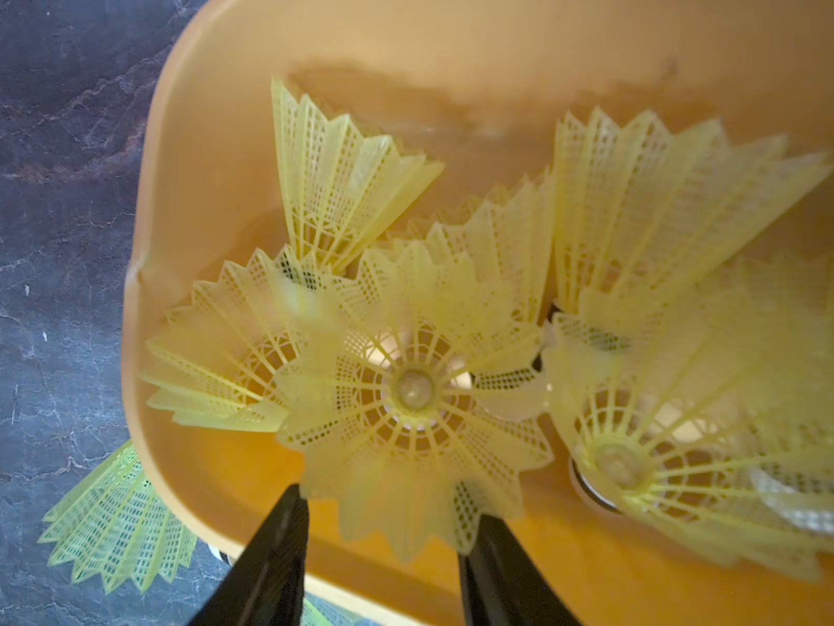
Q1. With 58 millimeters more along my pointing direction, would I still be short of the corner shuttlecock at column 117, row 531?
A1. no

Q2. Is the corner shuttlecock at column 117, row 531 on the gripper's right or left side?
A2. It's left for the corner shuttlecock at column 117, row 531.

